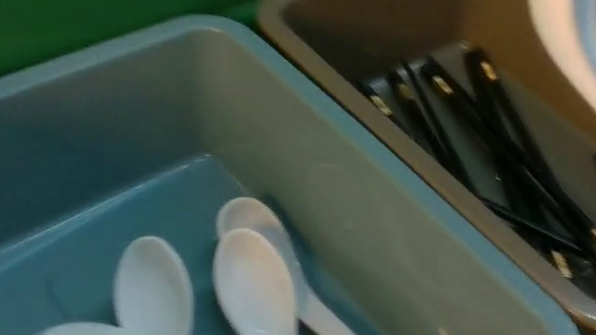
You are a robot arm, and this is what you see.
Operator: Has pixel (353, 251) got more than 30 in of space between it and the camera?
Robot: No.
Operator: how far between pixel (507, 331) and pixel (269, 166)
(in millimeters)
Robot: Around 183 mm.
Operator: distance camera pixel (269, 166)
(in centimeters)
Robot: Around 50.5 cm.
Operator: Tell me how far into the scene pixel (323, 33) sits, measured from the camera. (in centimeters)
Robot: Around 55.3 cm.
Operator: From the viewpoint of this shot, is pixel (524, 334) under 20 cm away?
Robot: No.
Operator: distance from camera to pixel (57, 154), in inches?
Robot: Around 18.6 in.
